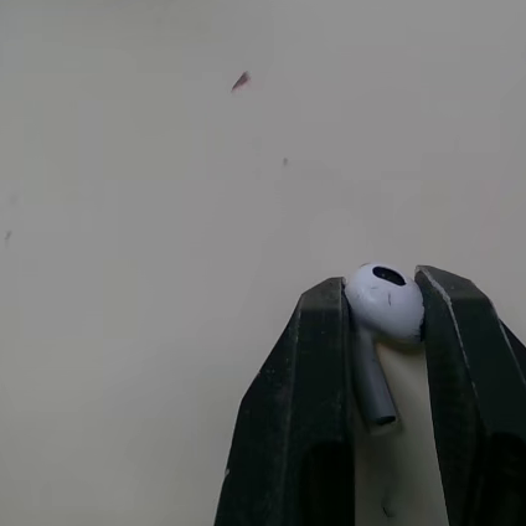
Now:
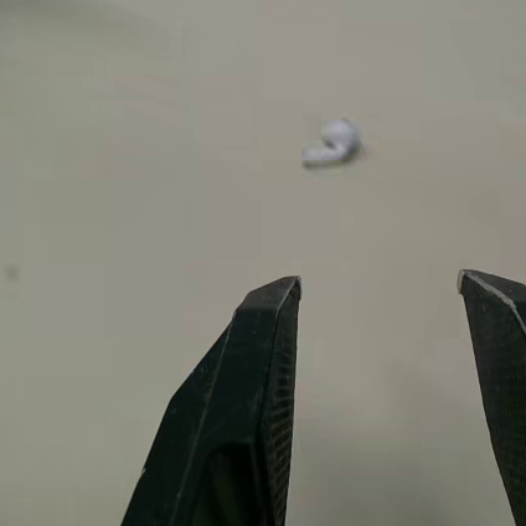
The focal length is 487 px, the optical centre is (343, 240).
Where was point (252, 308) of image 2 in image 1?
on the gripper
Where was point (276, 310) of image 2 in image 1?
on the gripper
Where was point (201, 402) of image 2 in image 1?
on the gripper
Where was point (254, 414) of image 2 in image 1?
on the gripper
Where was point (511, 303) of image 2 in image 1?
on the gripper
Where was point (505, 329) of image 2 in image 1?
on the gripper
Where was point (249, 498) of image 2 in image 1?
on the gripper
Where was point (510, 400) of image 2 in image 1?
on the gripper
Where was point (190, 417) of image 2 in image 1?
on the gripper
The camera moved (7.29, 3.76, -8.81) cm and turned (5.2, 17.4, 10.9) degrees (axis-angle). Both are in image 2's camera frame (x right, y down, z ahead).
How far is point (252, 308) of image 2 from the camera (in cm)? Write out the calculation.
Match in image 1: it moves with the camera, so can't triangulate
Depth ~ 7.7 cm
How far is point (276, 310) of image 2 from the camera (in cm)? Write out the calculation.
Match in image 1: it moves with the camera, so can't triangulate
Depth ~ 7.6 cm
